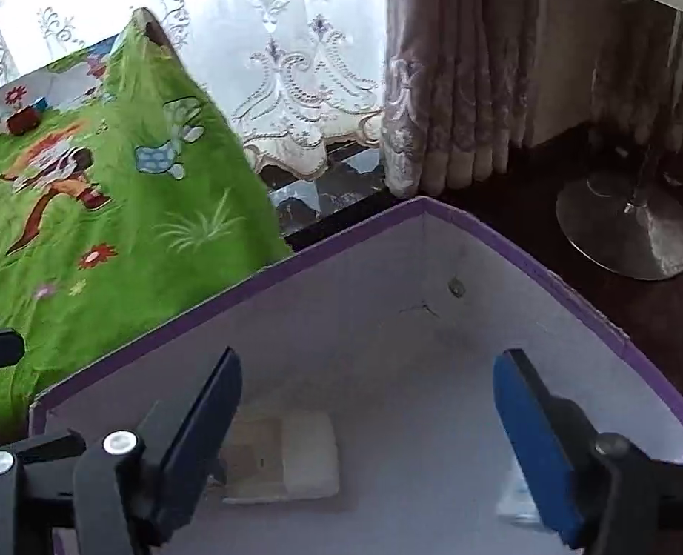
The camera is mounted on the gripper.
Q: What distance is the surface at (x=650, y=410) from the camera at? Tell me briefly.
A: Somewhere near 8.1 inches.
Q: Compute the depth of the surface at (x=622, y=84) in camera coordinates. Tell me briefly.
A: Maybe 45.0 inches.
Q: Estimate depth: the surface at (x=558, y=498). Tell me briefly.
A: 2.7 inches.
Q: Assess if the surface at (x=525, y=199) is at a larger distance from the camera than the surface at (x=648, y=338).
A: Yep.
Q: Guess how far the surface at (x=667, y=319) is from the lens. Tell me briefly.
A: Close to 35.4 inches.
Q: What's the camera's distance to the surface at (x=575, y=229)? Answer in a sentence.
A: It's roughly 42.5 inches from the lens.
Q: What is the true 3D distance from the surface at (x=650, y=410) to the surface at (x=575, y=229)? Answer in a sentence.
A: It's about 39.2 inches.
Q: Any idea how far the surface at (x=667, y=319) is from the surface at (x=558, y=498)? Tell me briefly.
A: 44.2 inches
